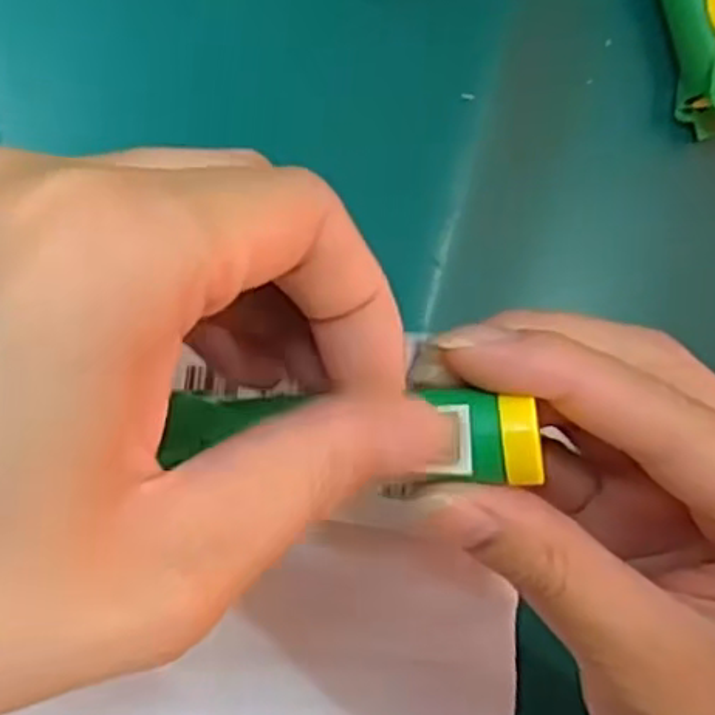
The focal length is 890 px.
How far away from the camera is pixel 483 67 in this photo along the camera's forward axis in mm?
304

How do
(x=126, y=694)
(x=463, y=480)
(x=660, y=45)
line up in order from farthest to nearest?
(x=660, y=45), (x=126, y=694), (x=463, y=480)

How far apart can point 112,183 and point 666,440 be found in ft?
0.37

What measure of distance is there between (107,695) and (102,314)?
184 mm

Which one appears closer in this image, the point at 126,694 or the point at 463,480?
the point at 463,480

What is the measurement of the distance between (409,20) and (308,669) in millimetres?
210

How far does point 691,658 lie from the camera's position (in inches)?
7.52

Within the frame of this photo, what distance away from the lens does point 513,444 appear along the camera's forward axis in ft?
0.56

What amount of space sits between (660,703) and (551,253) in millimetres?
184

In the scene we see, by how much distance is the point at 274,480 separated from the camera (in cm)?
14.1

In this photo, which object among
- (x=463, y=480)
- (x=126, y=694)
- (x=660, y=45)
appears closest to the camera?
(x=463, y=480)

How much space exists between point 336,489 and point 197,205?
0.06 metres

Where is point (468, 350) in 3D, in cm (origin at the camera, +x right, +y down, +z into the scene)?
(2.0, -0.2, 16.9)

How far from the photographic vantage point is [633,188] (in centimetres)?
32.9

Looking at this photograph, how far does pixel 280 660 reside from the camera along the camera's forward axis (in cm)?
27.4

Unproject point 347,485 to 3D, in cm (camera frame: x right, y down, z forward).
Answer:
(-0.2, 2.1, 15.2)

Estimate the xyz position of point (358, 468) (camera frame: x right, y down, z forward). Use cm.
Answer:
(-0.1, 1.8, 15.3)

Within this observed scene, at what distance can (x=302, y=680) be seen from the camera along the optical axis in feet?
0.91

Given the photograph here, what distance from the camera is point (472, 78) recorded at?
0.30 metres

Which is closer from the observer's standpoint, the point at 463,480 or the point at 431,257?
the point at 463,480

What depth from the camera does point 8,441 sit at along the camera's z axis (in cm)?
10.5

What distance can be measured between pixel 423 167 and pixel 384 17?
0.05 m
